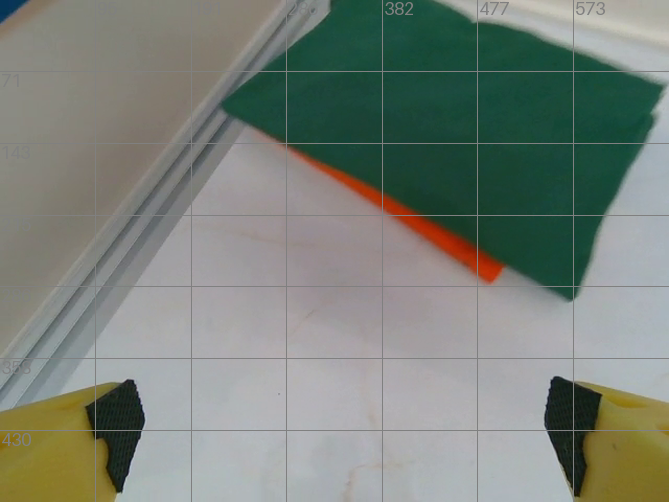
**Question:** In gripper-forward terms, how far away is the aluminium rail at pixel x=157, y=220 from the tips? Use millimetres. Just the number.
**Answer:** 231

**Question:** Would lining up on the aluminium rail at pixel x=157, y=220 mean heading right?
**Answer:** no

